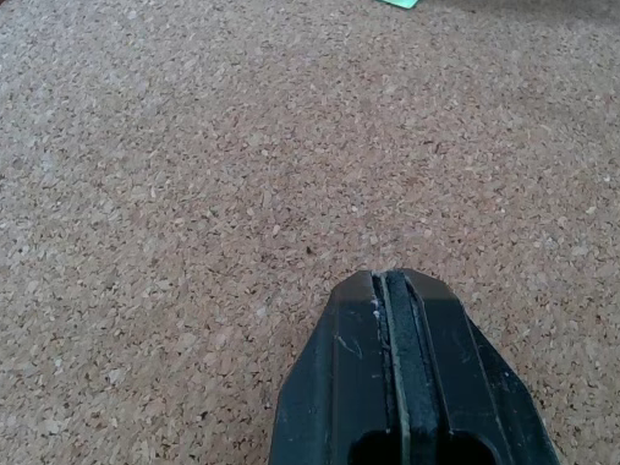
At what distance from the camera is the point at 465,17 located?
172 millimetres

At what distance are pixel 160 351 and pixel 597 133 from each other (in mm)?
134

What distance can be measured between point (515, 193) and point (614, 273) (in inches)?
1.24

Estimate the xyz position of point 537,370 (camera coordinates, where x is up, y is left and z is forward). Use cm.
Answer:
(-3.0, -5.0, 10.1)

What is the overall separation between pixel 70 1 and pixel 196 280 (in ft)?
0.43

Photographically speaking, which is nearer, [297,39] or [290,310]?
[290,310]

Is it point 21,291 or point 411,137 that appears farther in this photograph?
point 411,137

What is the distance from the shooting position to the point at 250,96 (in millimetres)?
151

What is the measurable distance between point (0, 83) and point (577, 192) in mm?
177

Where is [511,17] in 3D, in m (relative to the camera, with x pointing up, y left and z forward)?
(0.078, -0.073, 0.171)

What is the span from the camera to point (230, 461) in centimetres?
9.4

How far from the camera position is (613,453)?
0.09 meters

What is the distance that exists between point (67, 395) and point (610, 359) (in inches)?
4.63

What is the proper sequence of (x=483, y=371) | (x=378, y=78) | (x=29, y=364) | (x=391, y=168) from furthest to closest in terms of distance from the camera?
(x=378, y=78)
(x=391, y=168)
(x=29, y=364)
(x=483, y=371)

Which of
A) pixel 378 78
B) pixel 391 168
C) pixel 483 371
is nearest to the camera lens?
pixel 483 371

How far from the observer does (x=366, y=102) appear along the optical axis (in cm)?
14.8

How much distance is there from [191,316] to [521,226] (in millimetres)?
85

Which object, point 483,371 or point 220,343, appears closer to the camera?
point 483,371

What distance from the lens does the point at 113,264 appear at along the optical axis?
0.391 ft

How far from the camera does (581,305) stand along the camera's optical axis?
0.11 m

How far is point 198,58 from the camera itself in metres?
0.16

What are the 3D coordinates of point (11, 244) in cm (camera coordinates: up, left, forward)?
(-0.3, 7.4, 12.4)

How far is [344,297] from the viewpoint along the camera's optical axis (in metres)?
0.08
